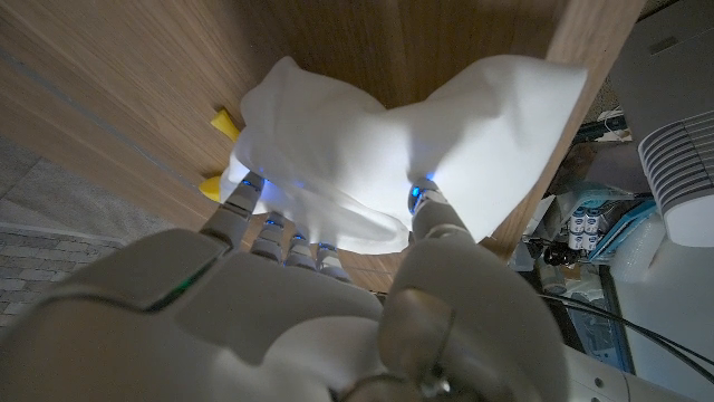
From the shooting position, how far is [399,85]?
170mm

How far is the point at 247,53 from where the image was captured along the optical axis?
0.175 metres

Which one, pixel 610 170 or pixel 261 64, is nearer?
pixel 261 64

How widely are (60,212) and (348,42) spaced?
2.073ft

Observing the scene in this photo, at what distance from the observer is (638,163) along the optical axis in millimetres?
1025

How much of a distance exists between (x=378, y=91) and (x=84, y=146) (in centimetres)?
44.0

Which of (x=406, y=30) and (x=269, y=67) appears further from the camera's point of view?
(x=269, y=67)

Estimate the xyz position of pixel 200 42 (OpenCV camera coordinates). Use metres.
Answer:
(-0.108, -0.108, 0.176)

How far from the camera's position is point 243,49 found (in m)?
0.173

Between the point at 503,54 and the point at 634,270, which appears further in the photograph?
the point at 634,270

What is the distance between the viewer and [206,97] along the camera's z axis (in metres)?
0.220

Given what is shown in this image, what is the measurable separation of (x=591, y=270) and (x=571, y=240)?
67.3 centimetres

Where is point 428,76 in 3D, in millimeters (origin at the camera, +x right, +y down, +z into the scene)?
(50, -78, 160)

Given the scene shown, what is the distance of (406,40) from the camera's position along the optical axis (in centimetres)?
14.5

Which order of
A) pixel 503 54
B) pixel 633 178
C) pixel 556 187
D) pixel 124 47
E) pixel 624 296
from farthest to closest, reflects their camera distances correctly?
1. pixel 624 296
2. pixel 556 187
3. pixel 633 178
4. pixel 124 47
5. pixel 503 54

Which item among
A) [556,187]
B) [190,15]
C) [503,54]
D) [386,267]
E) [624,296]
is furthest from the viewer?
[624,296]

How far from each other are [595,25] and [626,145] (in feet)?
4.780

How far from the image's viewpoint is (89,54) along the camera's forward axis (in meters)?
0.207

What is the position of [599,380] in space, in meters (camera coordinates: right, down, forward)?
(0.259, 0.168, 0.259)

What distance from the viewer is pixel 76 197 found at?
0.479m

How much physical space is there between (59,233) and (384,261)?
0.617 m

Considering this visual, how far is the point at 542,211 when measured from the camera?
1.354 m

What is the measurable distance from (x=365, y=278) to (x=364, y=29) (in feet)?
1.883
